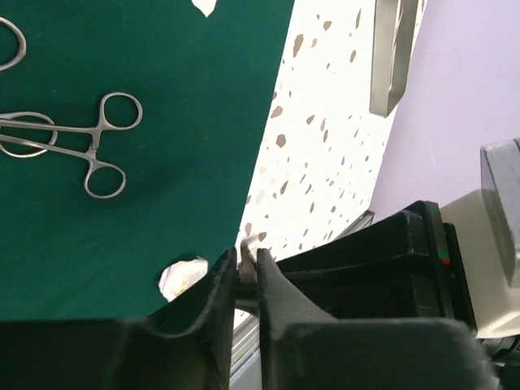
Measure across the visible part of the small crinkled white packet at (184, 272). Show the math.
True span: about 5.0 cm
Endpoints: (160, 291), (203, 259)
Apparent span = sqrt((203 - 160)^2 + (291 - 259)^2) = 54 px
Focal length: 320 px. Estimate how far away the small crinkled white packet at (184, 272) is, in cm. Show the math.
Depth = focal length * true span / apparent span = 320 * 5.0 / 54 = 29.6 cm
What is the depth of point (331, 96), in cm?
42.2
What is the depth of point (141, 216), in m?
0.24
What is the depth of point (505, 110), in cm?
59.1
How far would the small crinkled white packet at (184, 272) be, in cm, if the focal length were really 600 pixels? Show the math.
Depth = focal length * true span / apparent span = 600 * 5.0 / 54 = 55.6 cm
